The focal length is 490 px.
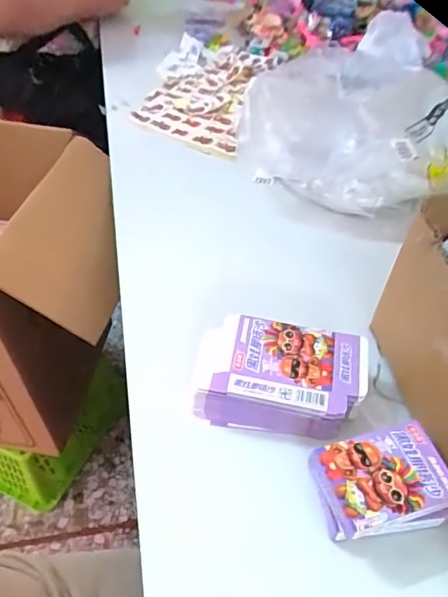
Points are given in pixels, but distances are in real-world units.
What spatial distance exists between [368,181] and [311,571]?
46.6cm

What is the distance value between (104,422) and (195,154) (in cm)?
68.1

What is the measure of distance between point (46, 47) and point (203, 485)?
889 millimetres

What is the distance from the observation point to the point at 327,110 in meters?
0.616

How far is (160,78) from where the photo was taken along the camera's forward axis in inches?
35.33

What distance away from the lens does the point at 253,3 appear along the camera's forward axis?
1.143 metres

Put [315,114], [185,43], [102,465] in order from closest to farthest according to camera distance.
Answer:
[315,114]
[185,43]
[102,465]

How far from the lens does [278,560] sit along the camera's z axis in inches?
15.53

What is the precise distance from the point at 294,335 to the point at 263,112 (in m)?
0.316

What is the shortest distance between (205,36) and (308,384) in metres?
0.915

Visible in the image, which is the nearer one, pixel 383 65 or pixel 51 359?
pixel 383 65

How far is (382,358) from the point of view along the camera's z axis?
494 mm

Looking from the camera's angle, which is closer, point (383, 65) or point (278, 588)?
point (278, 588)

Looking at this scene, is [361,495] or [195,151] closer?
[361,495]

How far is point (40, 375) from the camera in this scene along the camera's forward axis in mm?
899

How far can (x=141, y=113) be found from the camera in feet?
2.623

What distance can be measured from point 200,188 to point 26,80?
0.481 m

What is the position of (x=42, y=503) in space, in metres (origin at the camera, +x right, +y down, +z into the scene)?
(-0.385, 0.436, 1.018)

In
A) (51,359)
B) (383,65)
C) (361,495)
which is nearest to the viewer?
(361,495)

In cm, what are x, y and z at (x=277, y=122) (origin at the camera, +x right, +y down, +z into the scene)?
(6.6, -21.8, 62.7)

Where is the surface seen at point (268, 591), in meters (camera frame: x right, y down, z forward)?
(0.035, 0.234, 0.385)

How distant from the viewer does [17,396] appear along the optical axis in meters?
0.785

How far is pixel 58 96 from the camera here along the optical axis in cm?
100.4
